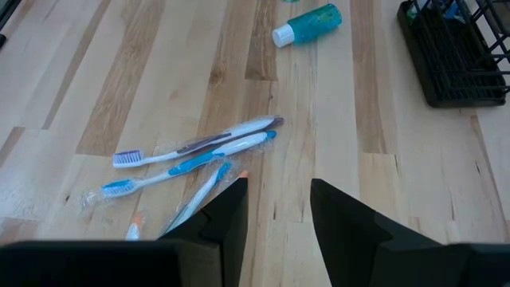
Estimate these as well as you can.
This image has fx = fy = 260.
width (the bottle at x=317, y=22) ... 3.3 centimeters
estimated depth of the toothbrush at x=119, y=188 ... 25.3 centimeters
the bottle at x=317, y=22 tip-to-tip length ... 9.4 centimeters
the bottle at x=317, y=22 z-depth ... 32.6 centimeters
